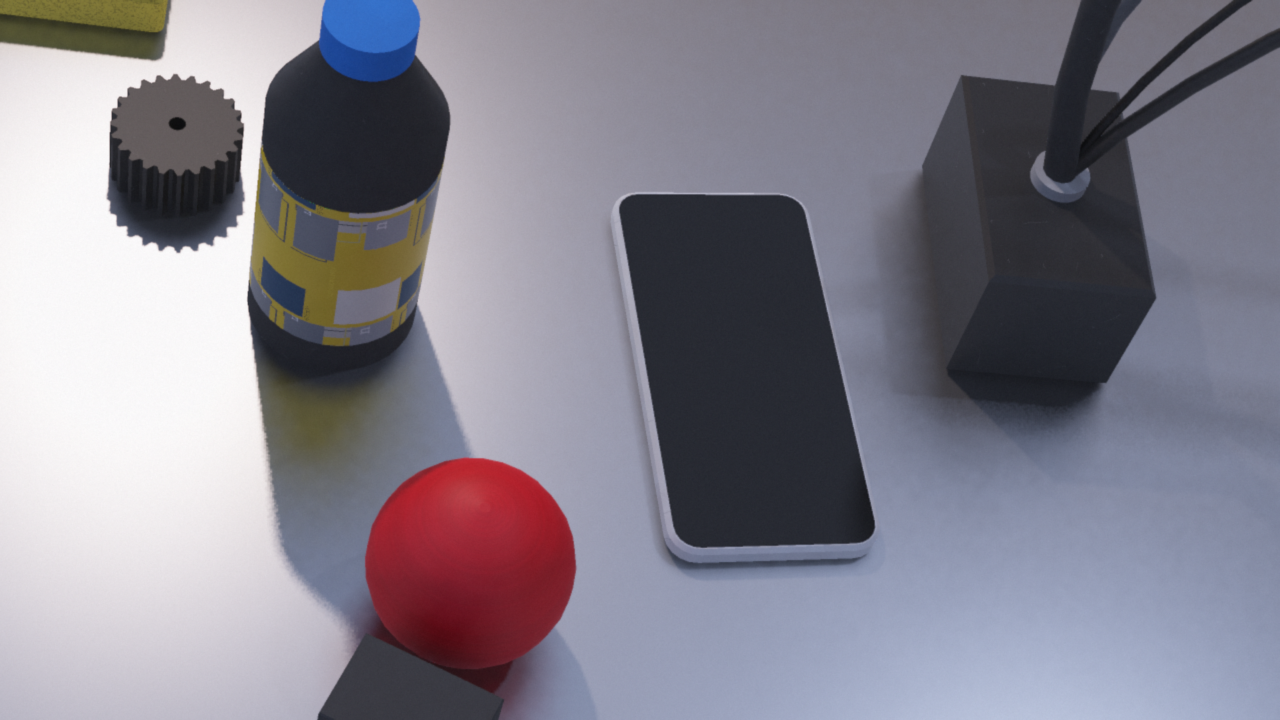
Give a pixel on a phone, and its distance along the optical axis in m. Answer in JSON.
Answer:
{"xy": [741, 379], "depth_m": 0.872}

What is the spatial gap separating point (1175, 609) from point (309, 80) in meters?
0.351

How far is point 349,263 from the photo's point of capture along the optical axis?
803 mm

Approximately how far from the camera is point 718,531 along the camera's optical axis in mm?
833

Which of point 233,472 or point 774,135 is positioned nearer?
point 233,472

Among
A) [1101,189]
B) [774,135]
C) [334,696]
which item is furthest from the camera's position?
[774,135]

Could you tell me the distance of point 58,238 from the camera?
0.863 metres

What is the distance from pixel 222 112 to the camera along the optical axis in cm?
87.9

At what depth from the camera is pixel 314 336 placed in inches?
32.94

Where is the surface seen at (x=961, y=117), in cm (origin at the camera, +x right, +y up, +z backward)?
(11.9, 9.0, -90.9)

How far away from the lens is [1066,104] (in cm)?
85.2

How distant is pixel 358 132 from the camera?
2.505 ft

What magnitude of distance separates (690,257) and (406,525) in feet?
0.634

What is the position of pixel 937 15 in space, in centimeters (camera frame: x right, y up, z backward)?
(12.2, 14.1, -100.9)

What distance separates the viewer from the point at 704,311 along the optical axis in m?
0.887

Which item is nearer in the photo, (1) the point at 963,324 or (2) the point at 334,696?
(2) the point at 334,696

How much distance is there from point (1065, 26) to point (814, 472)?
0.881 feet

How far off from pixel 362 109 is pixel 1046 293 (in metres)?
0.257

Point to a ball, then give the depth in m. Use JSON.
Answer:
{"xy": [470, 563], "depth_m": 0.746}
